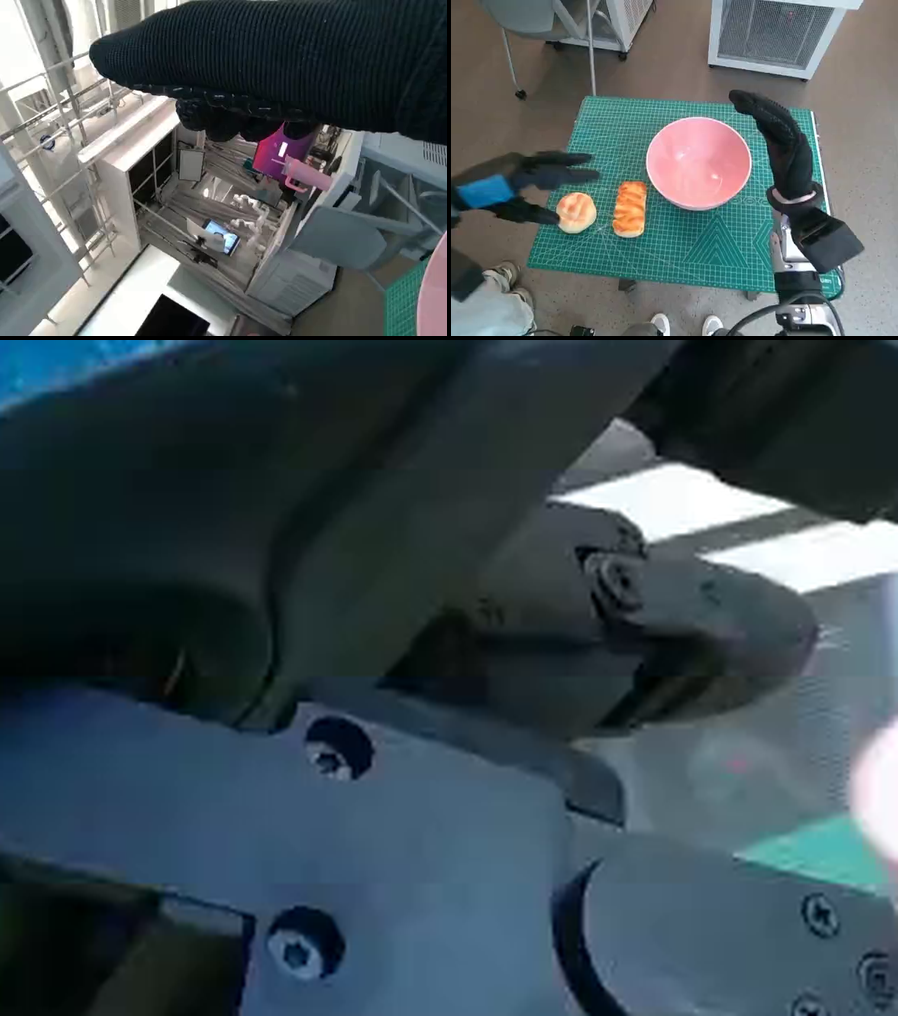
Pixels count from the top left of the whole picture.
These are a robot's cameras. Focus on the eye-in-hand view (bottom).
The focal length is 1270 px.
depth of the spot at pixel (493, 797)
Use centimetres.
About 8 cm.
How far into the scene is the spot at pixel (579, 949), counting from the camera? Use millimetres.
I'd estimate 80 mm.
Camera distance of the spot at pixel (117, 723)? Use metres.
Looks like 0.07 m.
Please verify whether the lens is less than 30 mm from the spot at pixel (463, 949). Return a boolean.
false
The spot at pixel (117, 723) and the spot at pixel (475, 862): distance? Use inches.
1 in or so.
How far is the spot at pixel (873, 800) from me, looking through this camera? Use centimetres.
About 34 cm.
